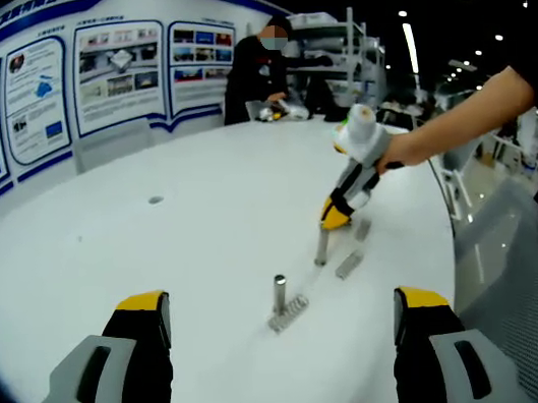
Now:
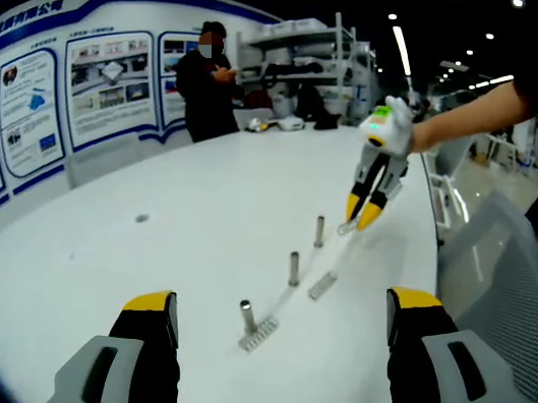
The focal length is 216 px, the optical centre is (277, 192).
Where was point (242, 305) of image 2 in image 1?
[276, 280]
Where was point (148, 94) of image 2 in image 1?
[157, 82]
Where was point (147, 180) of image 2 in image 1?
[159, 164]
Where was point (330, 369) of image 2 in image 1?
[362, 349]
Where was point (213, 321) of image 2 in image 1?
[237, 301]
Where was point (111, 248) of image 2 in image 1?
[122, 229]
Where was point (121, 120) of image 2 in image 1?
[129, 108]
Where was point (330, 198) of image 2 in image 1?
hidden
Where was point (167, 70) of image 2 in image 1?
[176, 59]
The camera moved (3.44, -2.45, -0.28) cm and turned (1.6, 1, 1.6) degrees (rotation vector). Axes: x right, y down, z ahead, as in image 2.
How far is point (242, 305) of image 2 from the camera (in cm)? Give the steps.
Same point in image 1: (276, 280)
Lens distortion: too large to triangulate
Depth by eye ≈ 19.8 cm
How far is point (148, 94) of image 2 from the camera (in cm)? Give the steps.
Same point in image 1: (157, 82)
Lens distortion: too large to triangulate
Depth by eye ≈ 176.1 cm
